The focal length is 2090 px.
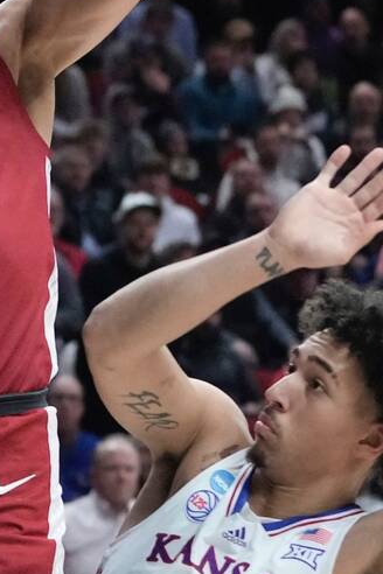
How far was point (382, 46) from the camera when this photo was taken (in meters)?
16.8

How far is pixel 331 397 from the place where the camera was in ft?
13.2

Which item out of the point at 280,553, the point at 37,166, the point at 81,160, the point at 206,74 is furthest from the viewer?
the point at 206,74

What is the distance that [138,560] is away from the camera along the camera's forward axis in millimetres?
4021

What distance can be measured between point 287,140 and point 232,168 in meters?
1.15

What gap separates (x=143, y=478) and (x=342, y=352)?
6.07m

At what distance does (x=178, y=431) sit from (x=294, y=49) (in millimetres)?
11566

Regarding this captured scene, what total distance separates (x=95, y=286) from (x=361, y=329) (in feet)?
23.7

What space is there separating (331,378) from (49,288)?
856 millimetres

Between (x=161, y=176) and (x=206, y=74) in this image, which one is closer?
(x=161, y=176)

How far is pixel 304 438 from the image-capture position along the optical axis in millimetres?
3985

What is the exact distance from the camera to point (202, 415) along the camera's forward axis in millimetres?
4264

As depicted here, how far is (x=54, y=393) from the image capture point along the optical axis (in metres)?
10.0

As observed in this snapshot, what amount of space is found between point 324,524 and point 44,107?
1.35 m

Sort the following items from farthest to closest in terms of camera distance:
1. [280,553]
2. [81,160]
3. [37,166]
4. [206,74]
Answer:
1. [206,74]
2. [81,160]
3. [37,166]
4. [280,553]

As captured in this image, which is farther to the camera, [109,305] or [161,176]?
[161,176]

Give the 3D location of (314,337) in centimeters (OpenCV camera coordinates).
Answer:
(24, 10, 409)

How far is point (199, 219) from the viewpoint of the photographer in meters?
13.1

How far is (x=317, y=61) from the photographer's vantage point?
1632cm

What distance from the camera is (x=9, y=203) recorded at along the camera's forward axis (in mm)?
4540

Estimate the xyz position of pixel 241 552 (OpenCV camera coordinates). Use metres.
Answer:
(0.09, 0.50, 3.93)

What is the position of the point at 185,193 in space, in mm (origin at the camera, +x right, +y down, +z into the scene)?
(-42, -599, 13394)

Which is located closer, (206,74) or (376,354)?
(376,354)
